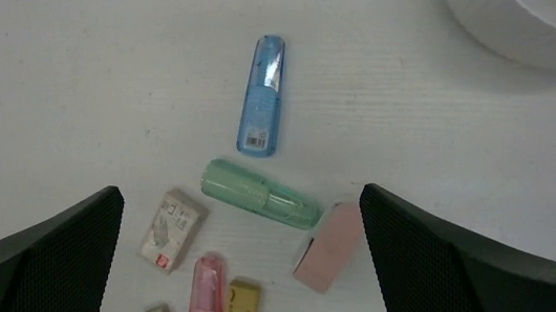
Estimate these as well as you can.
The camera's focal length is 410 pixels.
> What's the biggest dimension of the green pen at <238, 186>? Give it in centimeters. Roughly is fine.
9 centimeters.
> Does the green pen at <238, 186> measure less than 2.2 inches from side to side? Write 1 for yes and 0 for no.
1
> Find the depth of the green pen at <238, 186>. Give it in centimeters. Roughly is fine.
29 centimeters.
